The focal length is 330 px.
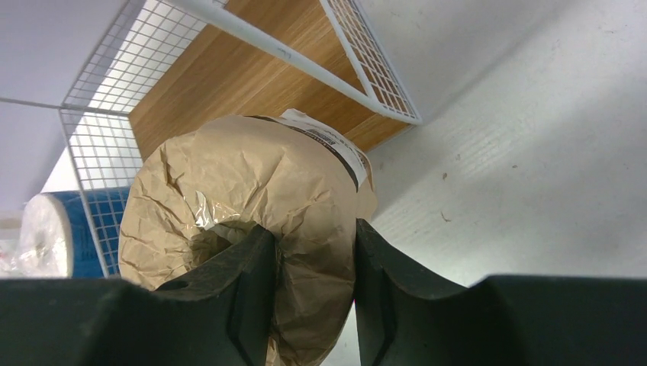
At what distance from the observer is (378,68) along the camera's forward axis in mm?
213

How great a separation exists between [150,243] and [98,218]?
0.256 m

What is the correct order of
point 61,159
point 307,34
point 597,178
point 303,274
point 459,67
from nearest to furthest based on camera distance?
point 303,274 < point 597,178 < point 459,67 < point 307,34 < point 61,159

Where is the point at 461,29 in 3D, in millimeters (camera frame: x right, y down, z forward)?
(93, -101, 217)

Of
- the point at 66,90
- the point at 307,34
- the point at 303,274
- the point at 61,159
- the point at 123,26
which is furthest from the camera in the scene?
the point at 61,159

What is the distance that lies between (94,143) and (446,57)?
46.4 centimetres

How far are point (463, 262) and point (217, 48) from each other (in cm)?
28.3

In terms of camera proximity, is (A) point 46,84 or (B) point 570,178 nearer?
(B) point 570,178

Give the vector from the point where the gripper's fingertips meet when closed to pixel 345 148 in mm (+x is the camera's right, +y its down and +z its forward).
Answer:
(14, -34, 1)

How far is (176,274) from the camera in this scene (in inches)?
5.03

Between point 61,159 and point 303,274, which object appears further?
point 61,159

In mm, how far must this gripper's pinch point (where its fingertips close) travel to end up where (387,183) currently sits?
114

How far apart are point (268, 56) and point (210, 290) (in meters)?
0.252

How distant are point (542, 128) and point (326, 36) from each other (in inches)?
6.37

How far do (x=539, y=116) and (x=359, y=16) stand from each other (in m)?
0.140

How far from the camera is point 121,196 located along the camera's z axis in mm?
367

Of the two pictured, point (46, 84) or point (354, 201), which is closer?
point (354, 201)

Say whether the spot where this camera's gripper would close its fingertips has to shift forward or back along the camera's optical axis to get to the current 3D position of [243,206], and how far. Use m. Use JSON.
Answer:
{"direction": "back", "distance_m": 0.035}

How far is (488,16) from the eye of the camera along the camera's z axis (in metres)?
0.208

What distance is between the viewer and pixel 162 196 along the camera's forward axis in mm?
122

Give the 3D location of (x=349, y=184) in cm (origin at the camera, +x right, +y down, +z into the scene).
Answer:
(1.1, 0.1, 12.6)

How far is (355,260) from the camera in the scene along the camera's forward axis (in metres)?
0.122

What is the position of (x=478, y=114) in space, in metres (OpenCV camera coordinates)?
(0.102, -0.044, 0.214)

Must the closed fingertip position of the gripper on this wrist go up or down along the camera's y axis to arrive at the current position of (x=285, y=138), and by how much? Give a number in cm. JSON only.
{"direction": "up", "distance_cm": 3.4}

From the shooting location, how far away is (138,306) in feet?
0.126

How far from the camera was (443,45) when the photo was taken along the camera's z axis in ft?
0.731

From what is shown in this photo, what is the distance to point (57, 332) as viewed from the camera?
0.097 ft
